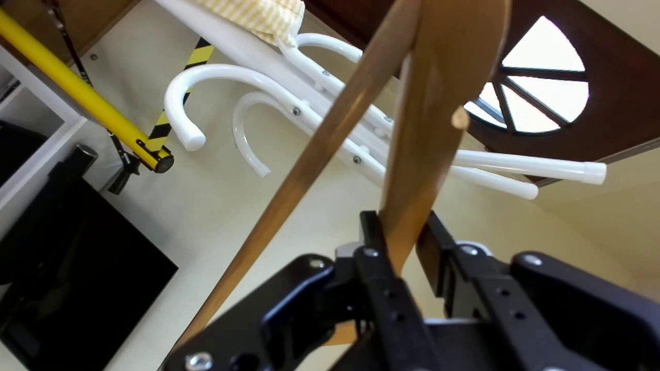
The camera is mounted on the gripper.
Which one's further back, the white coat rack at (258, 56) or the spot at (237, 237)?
The spot at (237, 237).
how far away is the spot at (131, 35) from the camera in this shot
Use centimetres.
About 180.7 cm.
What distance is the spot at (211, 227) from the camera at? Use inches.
About 61.1 in.
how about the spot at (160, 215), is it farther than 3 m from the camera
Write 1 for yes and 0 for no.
0
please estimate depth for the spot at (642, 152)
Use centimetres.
About 121.6 cm.
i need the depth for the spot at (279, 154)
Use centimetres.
About 162.6 cm.
